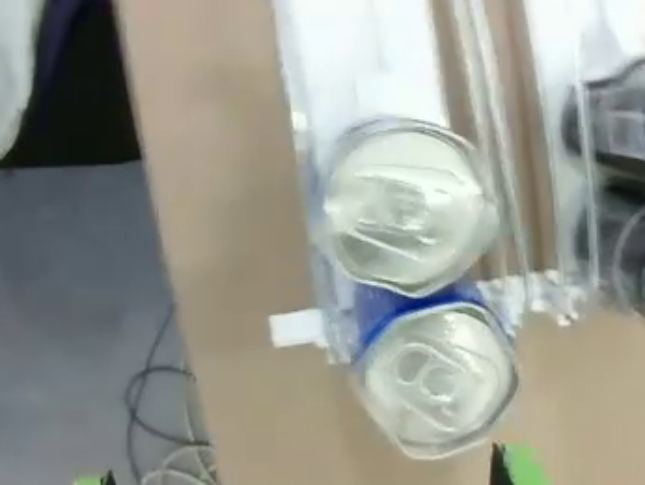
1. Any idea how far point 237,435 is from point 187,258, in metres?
About 0.103 metres.
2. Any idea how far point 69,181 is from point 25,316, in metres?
About 0.304 metres.
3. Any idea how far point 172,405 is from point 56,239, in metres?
About 0.412 metres.
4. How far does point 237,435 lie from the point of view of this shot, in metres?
About 0.362 metres.
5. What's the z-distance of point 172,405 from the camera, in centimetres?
About 133.2 centimetres.
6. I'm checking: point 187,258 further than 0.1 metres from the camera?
Yes.
